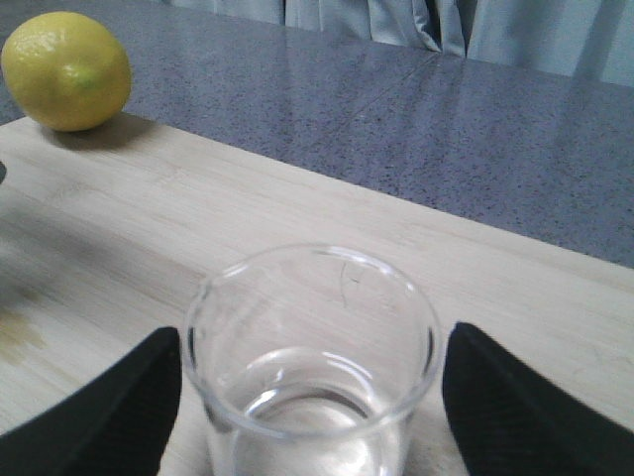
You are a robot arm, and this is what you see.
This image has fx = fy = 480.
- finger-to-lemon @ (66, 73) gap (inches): 8.5
